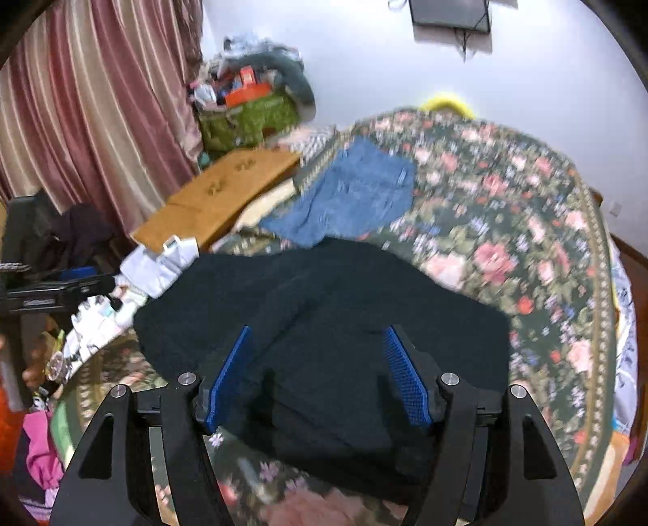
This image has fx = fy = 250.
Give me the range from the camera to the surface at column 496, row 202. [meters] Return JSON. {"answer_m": 0.303}
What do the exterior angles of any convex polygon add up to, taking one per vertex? 360 degrees
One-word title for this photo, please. Laundry
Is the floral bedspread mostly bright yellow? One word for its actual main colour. Green
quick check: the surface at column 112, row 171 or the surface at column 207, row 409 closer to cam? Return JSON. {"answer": "surface at column 207, row 409"}
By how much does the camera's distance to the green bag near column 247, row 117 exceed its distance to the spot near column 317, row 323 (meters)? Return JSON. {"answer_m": 1.034}
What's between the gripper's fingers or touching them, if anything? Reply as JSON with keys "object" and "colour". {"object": "cloth", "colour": "black"}
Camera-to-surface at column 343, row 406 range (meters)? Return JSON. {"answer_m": 0.148}
